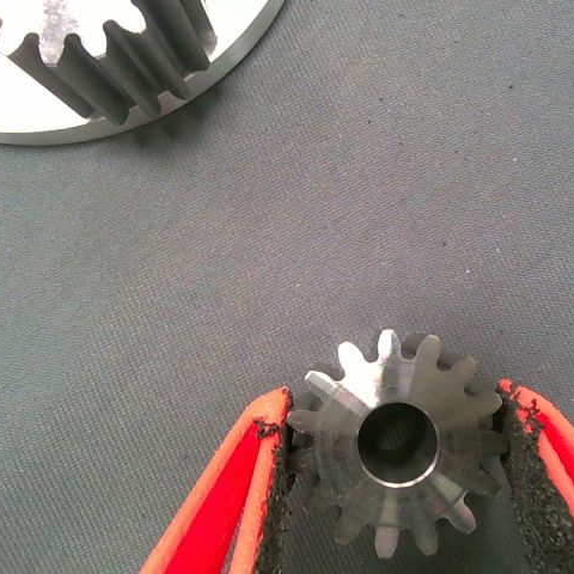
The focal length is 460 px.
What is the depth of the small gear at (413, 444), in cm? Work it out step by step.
Physical span ≈ 4.0 cm
Edge pixels: (294, 444), (506, 444)
Span in the image = 506 - 294 = 212 px
Distance = focal length * physical span / span in the image = 460 * 4.0 / 212 = 8.7 cm
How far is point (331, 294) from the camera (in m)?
0.11
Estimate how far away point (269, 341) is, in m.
0.11
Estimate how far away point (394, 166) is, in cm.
11.0
